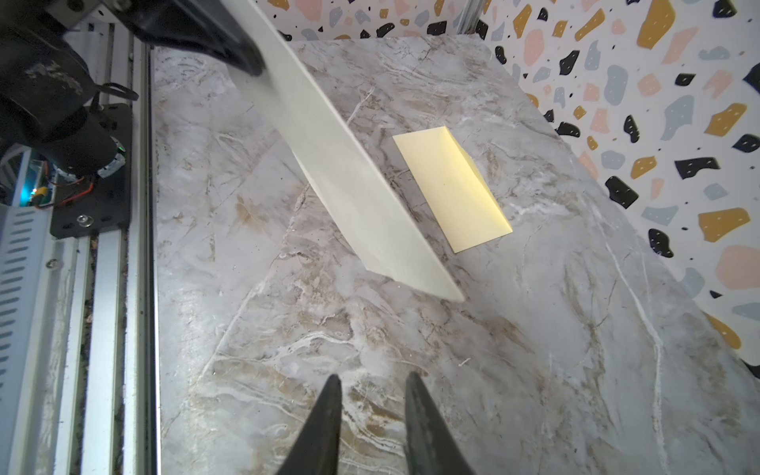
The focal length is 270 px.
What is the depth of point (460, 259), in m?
0.375
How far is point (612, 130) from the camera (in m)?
0.486
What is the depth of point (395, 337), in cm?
31.3
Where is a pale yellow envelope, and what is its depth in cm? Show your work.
Location: (460, 198)
Edge pixels: (423, 130), (483, 242)
Span in the image = sqrt((483 - 423)**2 + (242 - 130)**2) = 127 px
Physical span ~ 21.6 cm
Distance = focal length * physical span / span in the image = 270 * 21.6 / 127 = 45.9 cm
